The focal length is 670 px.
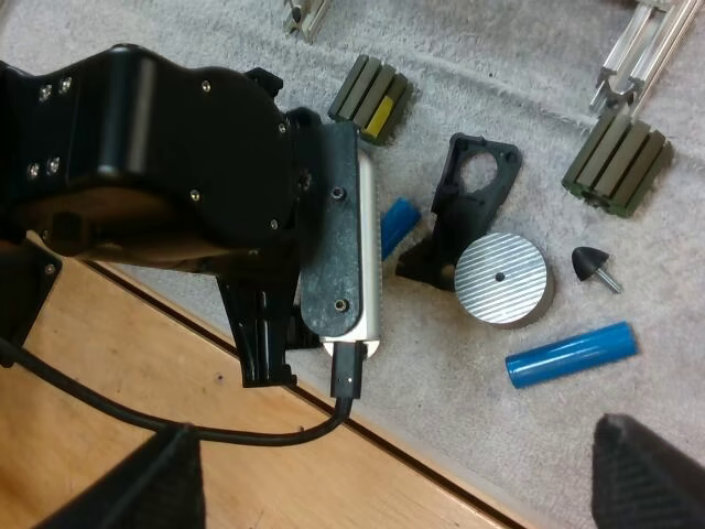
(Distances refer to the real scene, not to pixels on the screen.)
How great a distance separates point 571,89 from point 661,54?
0.052m

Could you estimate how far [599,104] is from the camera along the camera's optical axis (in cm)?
38.3

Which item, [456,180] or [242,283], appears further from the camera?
[456,180]

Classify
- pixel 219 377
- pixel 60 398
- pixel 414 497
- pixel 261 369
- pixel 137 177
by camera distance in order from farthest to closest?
1. pixel 60 398
2. pixel 219 377
3. pixel 414 497
4. pixel 261 369
5. pixel 137 177

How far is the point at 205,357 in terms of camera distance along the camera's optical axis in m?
0.456

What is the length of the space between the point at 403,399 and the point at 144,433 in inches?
7.39

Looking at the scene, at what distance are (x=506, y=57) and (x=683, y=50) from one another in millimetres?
98

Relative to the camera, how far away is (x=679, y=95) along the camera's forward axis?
368 mm

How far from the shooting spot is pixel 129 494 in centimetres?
8.2

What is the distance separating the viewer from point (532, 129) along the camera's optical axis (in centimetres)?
39.8

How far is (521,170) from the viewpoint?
15.52 inches

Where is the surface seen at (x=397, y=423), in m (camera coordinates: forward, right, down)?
(0.397, 0.021, 0.088)

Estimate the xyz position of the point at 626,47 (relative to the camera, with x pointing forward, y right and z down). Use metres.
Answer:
(0.361, 0.141, -0.121)

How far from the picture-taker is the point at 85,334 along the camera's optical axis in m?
0.504

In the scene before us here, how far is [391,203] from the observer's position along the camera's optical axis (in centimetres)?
42.5

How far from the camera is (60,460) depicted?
19.23 inches

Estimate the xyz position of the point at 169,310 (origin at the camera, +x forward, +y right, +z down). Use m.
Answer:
(0.480, -0.137, 0.025)

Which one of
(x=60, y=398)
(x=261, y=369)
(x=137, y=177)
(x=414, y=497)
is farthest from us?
(x=60, y=398)

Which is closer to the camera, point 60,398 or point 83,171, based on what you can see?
point 83,171

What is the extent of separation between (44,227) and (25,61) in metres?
0.441

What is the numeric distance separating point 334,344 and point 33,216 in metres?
0.112

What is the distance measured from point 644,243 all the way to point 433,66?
0.172 m
